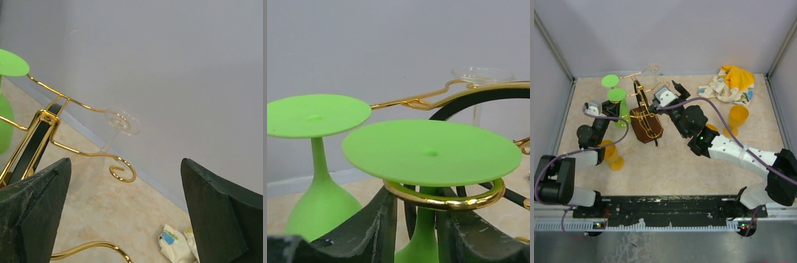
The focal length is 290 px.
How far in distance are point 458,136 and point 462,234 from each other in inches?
2.06

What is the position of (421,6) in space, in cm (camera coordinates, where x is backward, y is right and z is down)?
(-51.1, 4.0, -21.5)

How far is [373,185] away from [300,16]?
1.022ft

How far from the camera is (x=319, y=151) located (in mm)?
192

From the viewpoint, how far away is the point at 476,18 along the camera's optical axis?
1.816 ft

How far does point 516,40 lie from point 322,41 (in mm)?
389

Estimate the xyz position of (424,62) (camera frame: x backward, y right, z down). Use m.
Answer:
(-0.556, 0.050, -0.130)

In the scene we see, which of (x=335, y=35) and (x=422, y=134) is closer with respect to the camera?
(x=422, y=134)

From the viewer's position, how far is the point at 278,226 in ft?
1.496

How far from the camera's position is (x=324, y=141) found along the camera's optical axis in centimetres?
55.8

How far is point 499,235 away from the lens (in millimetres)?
77

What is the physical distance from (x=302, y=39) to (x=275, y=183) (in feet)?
0.879

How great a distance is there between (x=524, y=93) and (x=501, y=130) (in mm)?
539

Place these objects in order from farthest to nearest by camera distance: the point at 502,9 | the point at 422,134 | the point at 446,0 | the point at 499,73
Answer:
the point at 499,73
the point at 502,9
the point at 446,0
the point at 422,134

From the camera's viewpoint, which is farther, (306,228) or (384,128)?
(306,228)

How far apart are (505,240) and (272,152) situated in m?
0.524

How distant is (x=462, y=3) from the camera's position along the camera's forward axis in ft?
1.746

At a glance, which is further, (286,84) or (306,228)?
(286,84)

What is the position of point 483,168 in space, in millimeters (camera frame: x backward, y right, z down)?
(-98, 29, 13)

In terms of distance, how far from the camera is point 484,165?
0.325 ft

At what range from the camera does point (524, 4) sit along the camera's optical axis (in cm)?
57.4

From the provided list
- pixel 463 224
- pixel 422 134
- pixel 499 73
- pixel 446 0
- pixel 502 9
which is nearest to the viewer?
pixel 463 224

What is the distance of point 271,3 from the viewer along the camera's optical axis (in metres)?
0.440
